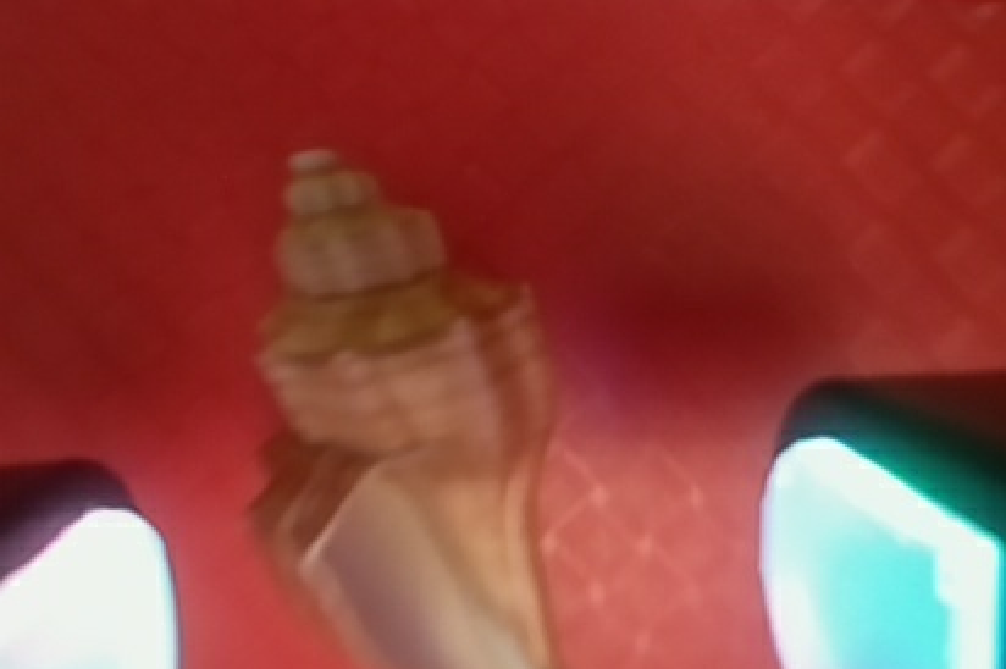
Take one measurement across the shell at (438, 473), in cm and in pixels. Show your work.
True size ~ 2.6 cm
Edges: (262, 491), (541, 464)
Apparent size = sqrt((541 - 262)**2 + (491 - 464)**2) = 280 px
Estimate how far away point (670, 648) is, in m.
0.095
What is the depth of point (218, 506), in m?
0.097
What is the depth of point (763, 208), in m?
0.098
